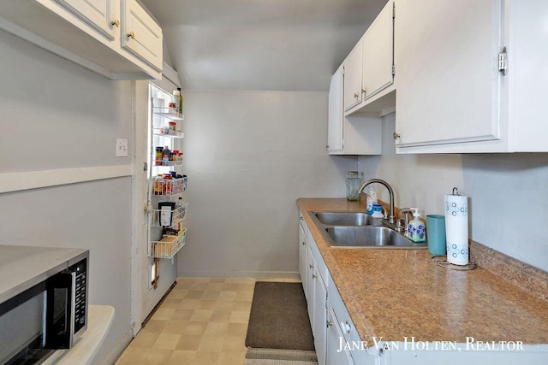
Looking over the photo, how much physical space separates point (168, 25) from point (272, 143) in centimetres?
142

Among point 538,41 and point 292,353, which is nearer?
point 538,41

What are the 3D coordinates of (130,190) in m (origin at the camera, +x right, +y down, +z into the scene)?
(-0.95, 0.05, 2.11)

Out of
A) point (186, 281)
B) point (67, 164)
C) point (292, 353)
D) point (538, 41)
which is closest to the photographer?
point (538, 41)

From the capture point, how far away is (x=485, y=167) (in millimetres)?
1260

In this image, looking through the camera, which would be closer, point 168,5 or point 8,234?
point 8,234

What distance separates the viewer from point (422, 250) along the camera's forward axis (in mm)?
1482

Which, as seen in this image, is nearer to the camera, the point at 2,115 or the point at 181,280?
the point at 2,115

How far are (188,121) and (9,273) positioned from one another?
265 cm

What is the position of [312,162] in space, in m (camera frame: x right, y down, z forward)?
(0.41, -0.21, 3.35)

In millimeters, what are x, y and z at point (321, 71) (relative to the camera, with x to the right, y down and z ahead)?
(457, -1072, 3066)

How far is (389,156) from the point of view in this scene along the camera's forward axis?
244cm

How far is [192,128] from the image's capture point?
10.8ft

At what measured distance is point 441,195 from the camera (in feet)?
5.33

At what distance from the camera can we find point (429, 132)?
3.76 ft

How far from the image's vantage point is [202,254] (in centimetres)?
335

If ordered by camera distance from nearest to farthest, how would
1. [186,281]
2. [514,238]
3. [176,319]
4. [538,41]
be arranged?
1. [538,41]
2. [514,238]
3. [176,319]
4. [186,281]

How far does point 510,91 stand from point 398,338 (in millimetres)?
657

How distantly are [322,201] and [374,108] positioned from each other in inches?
47.5

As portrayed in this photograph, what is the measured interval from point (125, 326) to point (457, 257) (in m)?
2.02

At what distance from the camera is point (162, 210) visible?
8.14 ft

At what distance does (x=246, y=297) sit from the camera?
2.90 meters

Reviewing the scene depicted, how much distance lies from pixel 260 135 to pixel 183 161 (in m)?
0.84
